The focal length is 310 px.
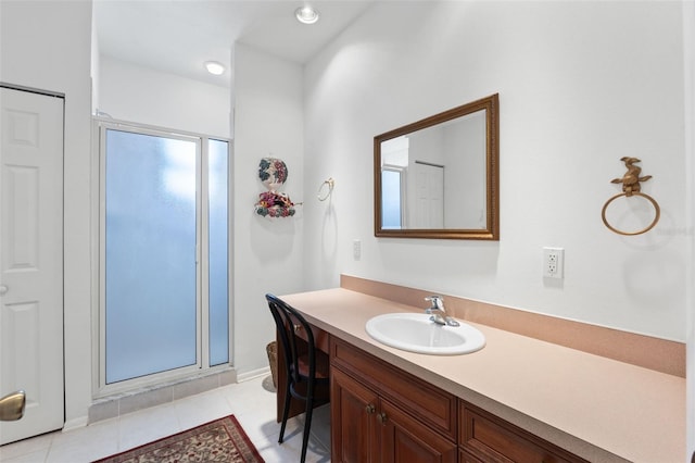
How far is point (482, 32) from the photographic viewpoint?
1464 mm

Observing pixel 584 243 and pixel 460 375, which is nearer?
pixel 460 375

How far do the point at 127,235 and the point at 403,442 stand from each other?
223 cm

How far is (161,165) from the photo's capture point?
2379 millimetres

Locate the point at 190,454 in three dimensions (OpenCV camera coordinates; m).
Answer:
(-0.87, 1.24, 1.74)

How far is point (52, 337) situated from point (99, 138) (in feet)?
4.32

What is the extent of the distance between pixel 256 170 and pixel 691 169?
8.45ft

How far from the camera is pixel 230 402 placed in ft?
7.49

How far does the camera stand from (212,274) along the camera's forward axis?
8.43 feet

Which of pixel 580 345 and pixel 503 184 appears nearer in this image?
pixel 580 345

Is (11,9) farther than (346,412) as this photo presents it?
Yes

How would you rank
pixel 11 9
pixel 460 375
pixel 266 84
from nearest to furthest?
pixel 460 375 < pixel 11 9 < pixel 266 84

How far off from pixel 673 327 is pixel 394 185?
135cm

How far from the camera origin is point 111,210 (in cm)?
220

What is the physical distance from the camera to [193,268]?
249cm

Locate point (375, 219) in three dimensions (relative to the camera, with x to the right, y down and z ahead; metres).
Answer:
(0.18, -0.08, 2.08)

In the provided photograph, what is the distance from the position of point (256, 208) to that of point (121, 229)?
3.15 ft

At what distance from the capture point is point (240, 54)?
2588mm

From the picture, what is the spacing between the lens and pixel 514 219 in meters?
1.34

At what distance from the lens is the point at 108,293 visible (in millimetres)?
2180

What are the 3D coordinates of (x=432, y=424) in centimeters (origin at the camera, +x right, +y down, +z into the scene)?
(27, 62, 101)

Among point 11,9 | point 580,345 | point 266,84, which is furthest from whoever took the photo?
point 266,84

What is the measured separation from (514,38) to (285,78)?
203cm
